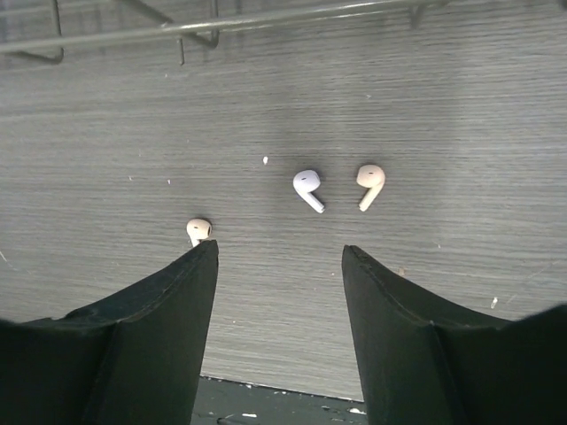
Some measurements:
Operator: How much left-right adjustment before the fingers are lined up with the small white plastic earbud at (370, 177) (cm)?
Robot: Right by 5.7 cm
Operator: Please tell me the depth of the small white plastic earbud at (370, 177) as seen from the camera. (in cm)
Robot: 22.0 cm
